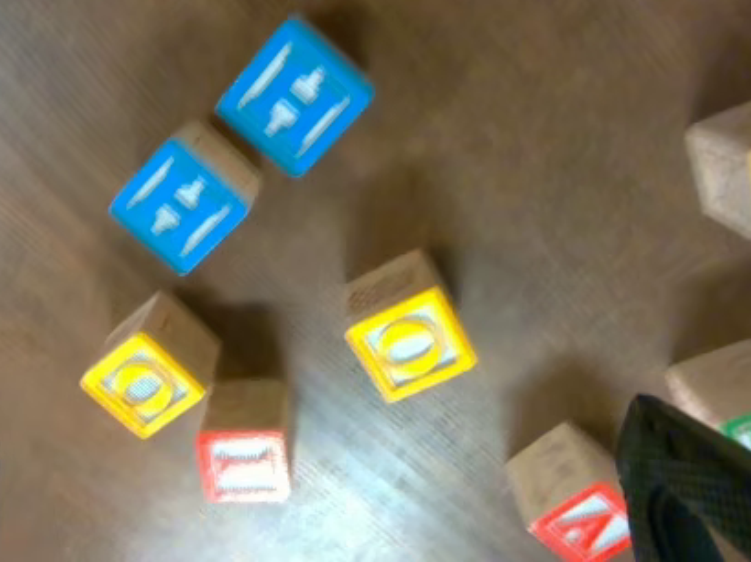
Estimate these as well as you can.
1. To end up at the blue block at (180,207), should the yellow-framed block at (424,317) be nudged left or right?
left
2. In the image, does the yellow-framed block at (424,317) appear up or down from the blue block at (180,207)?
down
